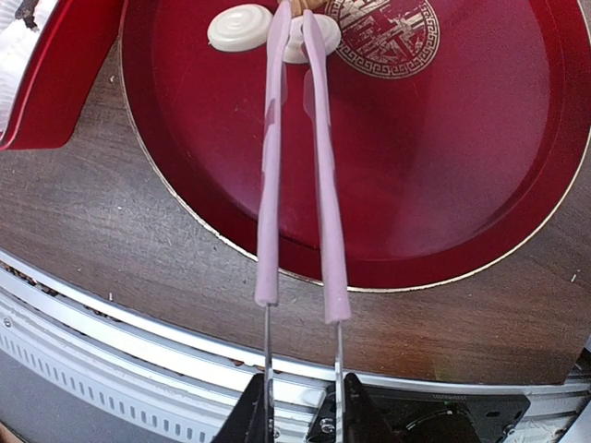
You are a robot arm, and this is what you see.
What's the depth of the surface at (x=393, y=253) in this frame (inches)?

Approximately 7.1 inches.

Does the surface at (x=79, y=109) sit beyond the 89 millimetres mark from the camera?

Yep.

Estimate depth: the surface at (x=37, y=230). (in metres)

Approximately 0.189 metres.

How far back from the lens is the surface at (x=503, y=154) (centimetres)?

Approximately 16.7 centimetres.

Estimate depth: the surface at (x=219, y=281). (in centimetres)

Approximately 19.1 centimetres.

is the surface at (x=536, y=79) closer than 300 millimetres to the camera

Yep.

